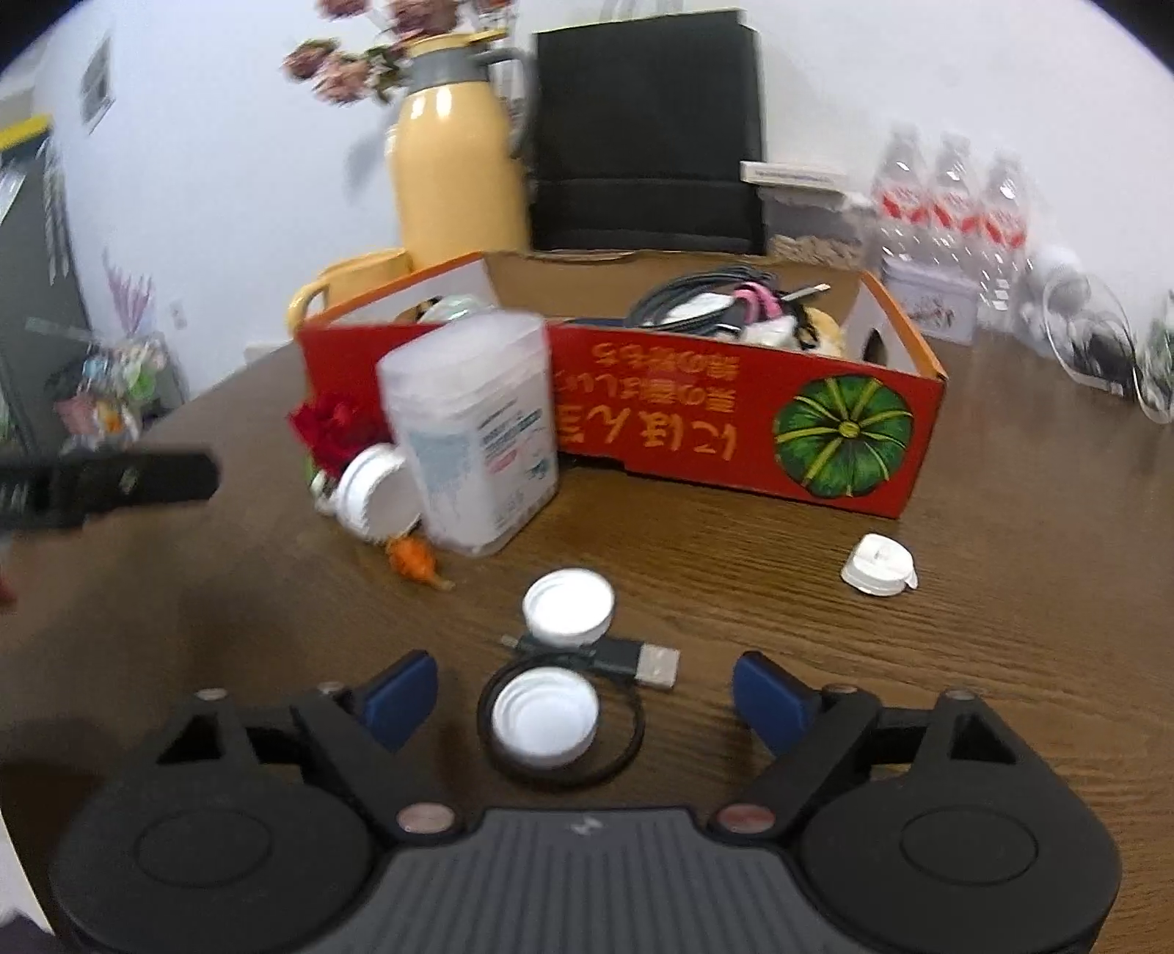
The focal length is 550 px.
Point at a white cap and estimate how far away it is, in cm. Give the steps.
Position in the image: (544, 714)
Opposite edges: (491, 718), (598, 718)
Span in pixels = 598 - 491 = 107 px
Real span ≈ 3.2 cm
Distance = focal length × real span / span in pixels = 550 × 3.2 / 107 = 16.4 cm
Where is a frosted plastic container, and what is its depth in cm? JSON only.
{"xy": [469, 434], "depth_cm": 18.7}
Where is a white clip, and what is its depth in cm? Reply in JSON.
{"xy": [877, 563], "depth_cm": 19.1}
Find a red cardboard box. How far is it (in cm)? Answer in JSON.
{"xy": [660, 412], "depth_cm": 23.0}
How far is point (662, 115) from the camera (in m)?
0.450
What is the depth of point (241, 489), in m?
0.287
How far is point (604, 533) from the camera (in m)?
0.230
